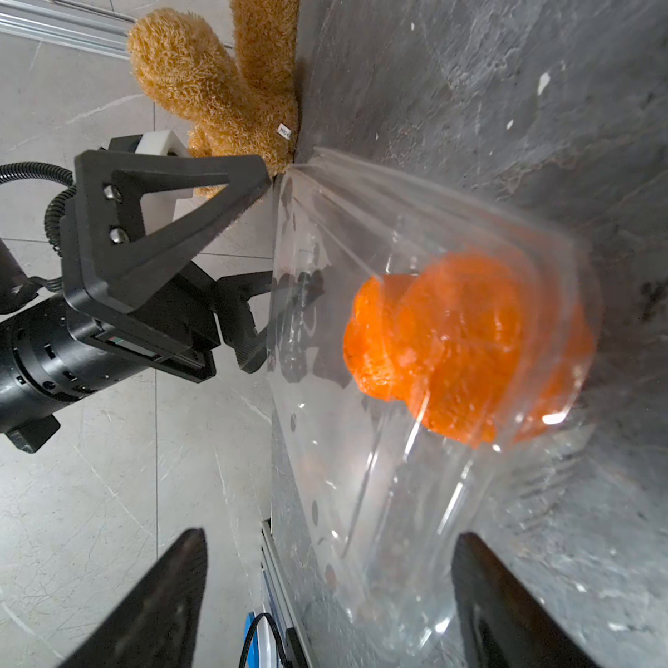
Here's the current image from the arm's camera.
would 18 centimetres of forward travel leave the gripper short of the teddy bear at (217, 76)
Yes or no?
yes
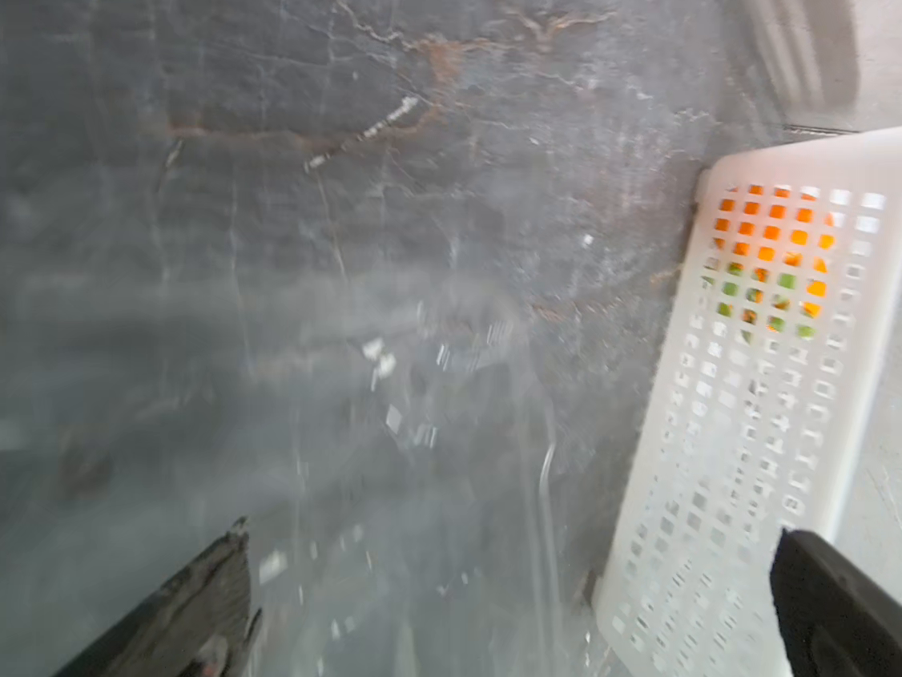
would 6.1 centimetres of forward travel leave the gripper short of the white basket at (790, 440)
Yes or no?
yes
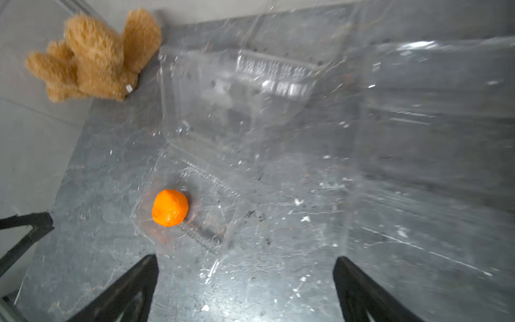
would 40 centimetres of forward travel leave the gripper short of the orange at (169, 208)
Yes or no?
no
